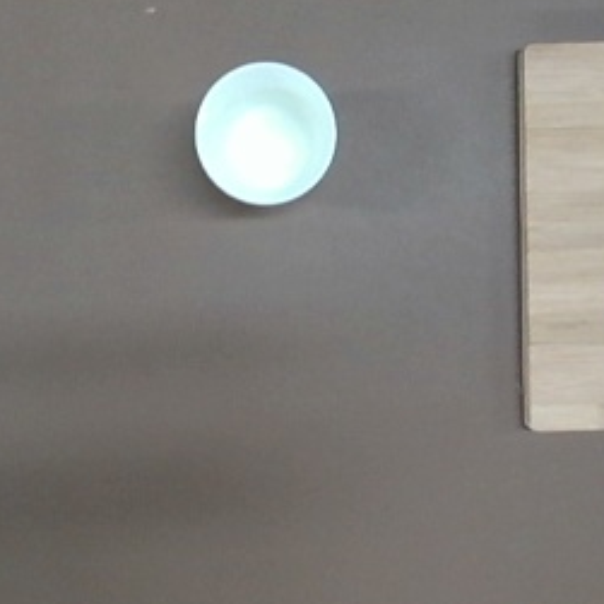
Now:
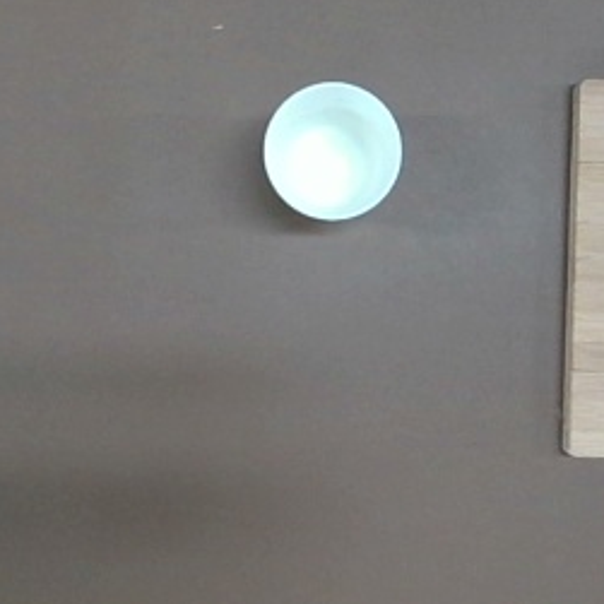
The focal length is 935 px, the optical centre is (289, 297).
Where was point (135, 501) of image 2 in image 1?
[94, 497]
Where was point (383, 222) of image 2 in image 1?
[329, 202]
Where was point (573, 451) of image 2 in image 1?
[535, 425]
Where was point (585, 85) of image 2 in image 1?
[530, 50]
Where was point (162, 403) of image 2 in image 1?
[115, 397]
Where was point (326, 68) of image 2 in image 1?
[261, 46]
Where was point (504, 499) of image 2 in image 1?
[467, 477]
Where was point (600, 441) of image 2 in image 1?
[561, 414]
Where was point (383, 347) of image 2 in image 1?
[336, 329]
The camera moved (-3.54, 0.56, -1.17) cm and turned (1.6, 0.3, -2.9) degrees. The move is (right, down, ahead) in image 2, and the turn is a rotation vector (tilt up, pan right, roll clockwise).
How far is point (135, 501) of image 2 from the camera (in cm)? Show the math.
In image 1: (94, 497)
Lens distortion: small
Without the rotation = (94, 497) rotated by (-1.6, -0.3, 2.9) degrees = (77, 514)
Shift in x = 77 − 135 = -58 px
Pixels from centre = 77 − 289 = -212 px
Depth = (focal length × move right − pixels from centre × move ahead) / shift = (935 × (-3.54) − (-212) × (-1.17)) / (-58) = (-3309.9 − 248.04) / (-58) = -3557.94 / (-58) = 61.3 cm
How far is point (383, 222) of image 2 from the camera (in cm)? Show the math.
In image 1: (329, 202)
Lens distortion: small
Without the rotation = (329, 202) rotated by (-1.6, -0.3, 2.9) degrees = (328, 230)
Shift in x = 328 − 383 = -55 px
Pixels from centre = 328 − 289 = 39 px
Depth = (focal length × move right − pixels from centre × move ahead) / shift = (935 × (-3.54) − 39 × (-1.17)) / (-55) = (-3309.9 − (-45.63)) / (-55) = -3264.27 / (-55) = 59.4 cm
